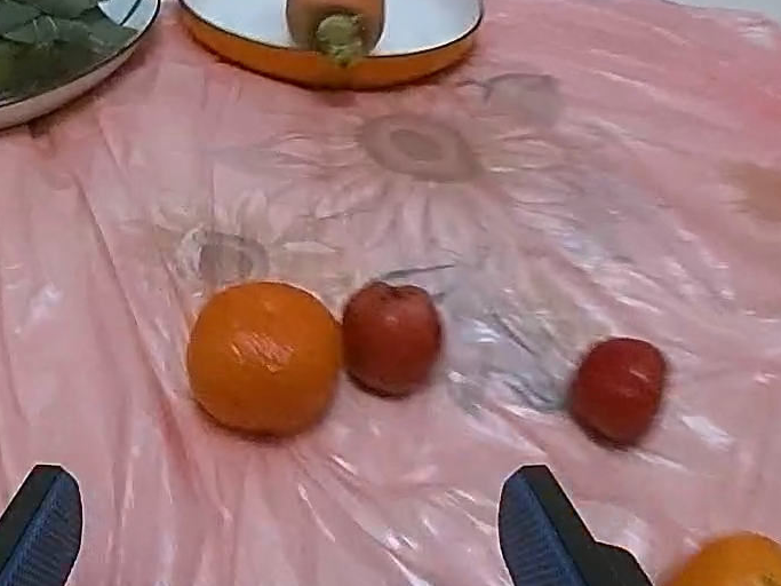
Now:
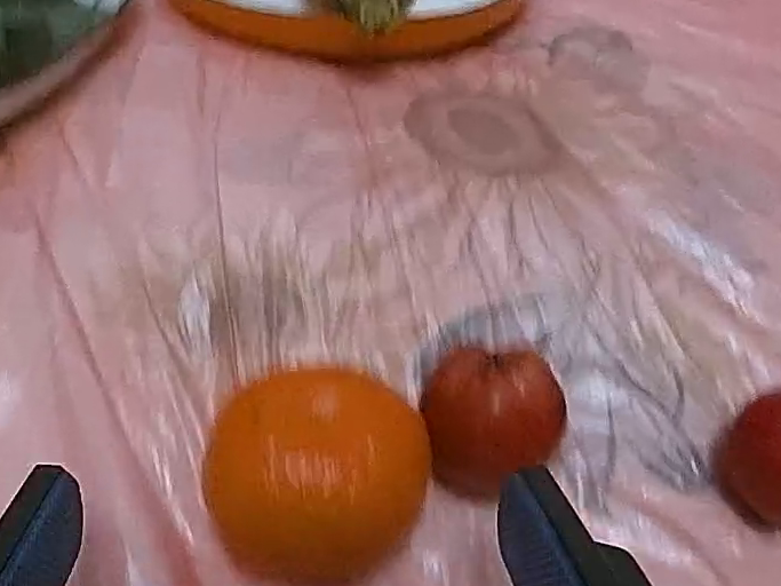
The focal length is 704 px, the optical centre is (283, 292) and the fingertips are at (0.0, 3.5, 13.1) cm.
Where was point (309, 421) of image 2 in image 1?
[261, 314]
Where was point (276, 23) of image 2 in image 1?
[266, 52]
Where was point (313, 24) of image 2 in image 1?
[295, 56]
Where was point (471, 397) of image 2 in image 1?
[374, 315]
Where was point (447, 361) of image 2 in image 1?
[361, 292]
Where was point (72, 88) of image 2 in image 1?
[105, 89]
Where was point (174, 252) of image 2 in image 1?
[177, 213]
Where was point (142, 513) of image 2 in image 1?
[144, 380]
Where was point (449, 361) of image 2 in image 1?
[363, 292]
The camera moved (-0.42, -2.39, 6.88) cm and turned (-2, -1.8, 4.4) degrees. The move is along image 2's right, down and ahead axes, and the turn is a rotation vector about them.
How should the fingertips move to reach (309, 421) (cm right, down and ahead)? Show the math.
In image 1: (261, 314)
Lens distortion: small
With the camera's turn undone = (261, 314) rotated by (2, 1.8, -4.4) degrees = (284, 290)
Disparity in y = 290 − 421 = -131 px
Pixels from centre = 290 − 292 = -2 px
Depth = (focal length × move down − pixels from centre × move ahead) / disparity = (704 × (-2.39) − (-2) × 6.88) / (-131) = (-1682.56 − (-13.76)) / (-131) = -1668.8 / (-131) = 12.7 cm
Right of the camera = (x − centre x) × depth / focal length = (309 − 283) × 12.7 / 704 = 0.5 cm
Down from the camera = (y − centre y) × depth / focal length = (421 − 292) × 12.7 / 704 = 2.3 cm
Offset = (right, down, depth) − fingertips = (0.5, 2.3, 12.7) − (0.0, 3.5, 13.1) = (0.5, -1.2, -0.4) cm
Would the fingertips close on that exact spot? maybe
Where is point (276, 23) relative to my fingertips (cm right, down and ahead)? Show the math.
In image 1: (266, 52)
Lens distortion: small
With the camera's turn undone = (266, 52) rotated by (2, 1.8, -4.4) degrees = (268, 26)
Disparity in x = 268 − 276 = -8 px, too small to triangulate
Depth ≈ 24.3 cm
Right of the camera ≈ -0.3 cm
Down from the camera ≈ -9.8 cm
Offset = (right, down, depth) − fingertips = (-0.3, -9.8, 24.3) − (0.0, 3.5, 13.1) = (-0.3, -13.3, 11.2) cm
Would the fingertips close on that exact spot? no
